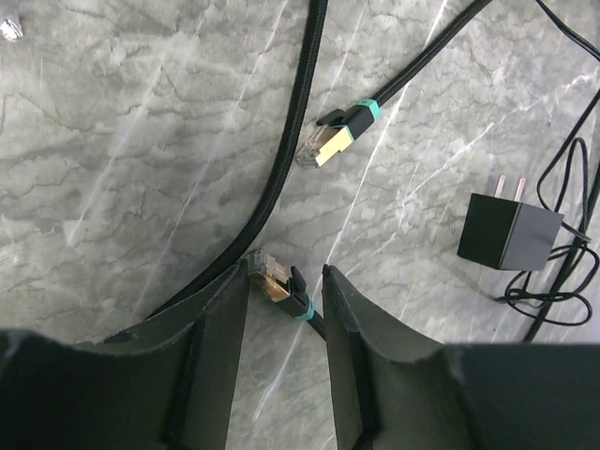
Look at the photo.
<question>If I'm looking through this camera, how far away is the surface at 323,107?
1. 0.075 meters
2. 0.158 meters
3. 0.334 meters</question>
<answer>2. 0.158 meters</answer>
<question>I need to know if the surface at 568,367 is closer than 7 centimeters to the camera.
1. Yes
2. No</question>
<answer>1. Yes</answer>
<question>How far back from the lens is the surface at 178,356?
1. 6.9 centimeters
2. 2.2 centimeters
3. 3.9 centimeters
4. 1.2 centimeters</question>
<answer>1. 6.9 centimeters</answer>
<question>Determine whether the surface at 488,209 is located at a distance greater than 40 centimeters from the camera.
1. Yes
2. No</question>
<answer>2. No</answer>
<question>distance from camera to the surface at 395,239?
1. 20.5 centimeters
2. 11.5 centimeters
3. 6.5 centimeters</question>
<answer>1. 20.5 centimeters</answer>
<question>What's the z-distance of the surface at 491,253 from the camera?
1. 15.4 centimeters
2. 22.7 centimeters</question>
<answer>2. 22.7 centimeters</answer>
